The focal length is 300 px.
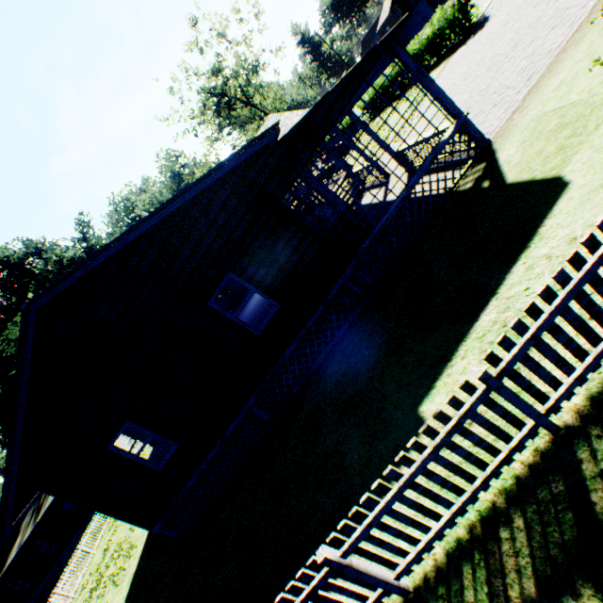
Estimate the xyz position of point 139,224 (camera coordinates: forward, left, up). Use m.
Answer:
(6.48, 3.48, 1.65)

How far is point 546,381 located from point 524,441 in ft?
2.28

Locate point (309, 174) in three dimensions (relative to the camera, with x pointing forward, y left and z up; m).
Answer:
(7.82, -0.21, 3.29)

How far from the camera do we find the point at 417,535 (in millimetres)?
3430

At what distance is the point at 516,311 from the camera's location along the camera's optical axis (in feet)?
14.5

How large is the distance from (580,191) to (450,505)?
16.2 feet

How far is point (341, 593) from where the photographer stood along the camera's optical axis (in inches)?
135

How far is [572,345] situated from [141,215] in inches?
3579

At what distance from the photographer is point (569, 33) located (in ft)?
25.0

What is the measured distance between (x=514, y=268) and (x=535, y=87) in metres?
6.00

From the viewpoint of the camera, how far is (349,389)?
268 inches

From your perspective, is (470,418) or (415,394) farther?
(415,394)

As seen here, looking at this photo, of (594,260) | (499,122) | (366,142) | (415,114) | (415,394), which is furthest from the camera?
(366,142)

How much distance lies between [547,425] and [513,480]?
0.72 metres

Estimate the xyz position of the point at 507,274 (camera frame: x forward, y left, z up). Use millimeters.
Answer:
(4930, -3366, 439)

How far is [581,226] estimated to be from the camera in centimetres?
431

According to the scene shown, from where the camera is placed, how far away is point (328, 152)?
15.7 meters

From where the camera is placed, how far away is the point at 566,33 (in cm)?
774

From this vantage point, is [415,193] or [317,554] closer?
[317,554]

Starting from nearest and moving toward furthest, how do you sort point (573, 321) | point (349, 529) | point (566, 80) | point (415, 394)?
point (573, 321) → point (349, 529) → point (415, 394) → point (566, 80)

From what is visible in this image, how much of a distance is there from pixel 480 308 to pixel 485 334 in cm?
54

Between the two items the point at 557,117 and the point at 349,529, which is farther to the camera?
the point at 557,117

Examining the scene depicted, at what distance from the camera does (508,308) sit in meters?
4.55
